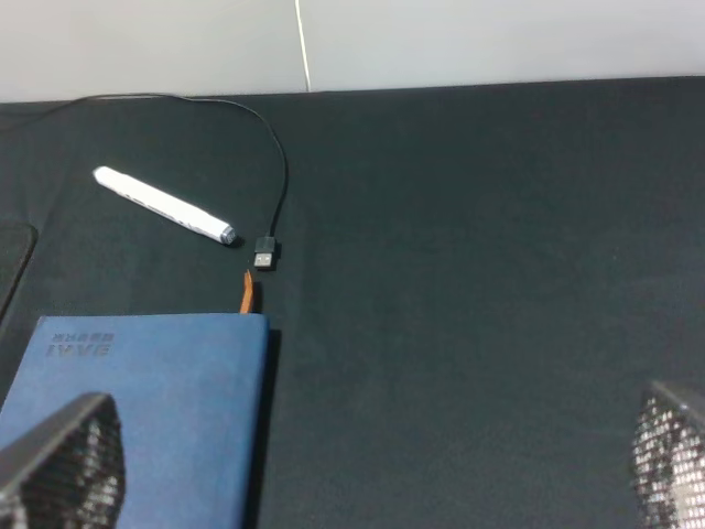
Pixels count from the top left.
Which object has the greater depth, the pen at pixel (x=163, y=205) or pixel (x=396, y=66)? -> Pixel (x=396, y=66).
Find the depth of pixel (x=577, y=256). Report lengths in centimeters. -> About 49.3 centimeters.
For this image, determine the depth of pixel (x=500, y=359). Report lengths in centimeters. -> 43.9 centimeters or so.
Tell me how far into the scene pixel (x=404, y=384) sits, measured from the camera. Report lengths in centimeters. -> Depth: 43.2 centimeters.
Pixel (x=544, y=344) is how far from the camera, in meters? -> 0.445 meters.
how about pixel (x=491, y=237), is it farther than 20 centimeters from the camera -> Yes
